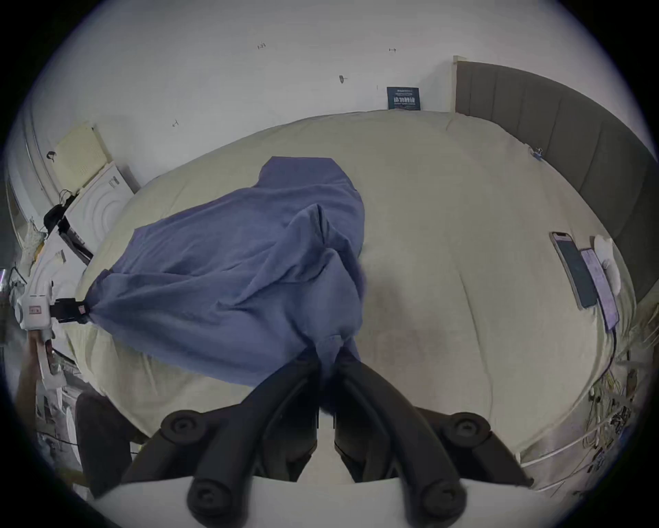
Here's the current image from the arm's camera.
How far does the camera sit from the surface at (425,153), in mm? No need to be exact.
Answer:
342 millimeters
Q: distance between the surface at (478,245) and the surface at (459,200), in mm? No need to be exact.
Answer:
90 millimeters
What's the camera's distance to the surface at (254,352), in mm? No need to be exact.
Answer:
162 millimeters
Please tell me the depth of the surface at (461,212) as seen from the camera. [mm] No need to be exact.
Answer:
232 millimeters
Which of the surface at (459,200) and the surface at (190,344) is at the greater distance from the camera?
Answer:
the surface at (459,200)
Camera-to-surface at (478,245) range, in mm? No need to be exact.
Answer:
197 millimeters
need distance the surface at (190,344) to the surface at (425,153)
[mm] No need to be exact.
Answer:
516 millimeters
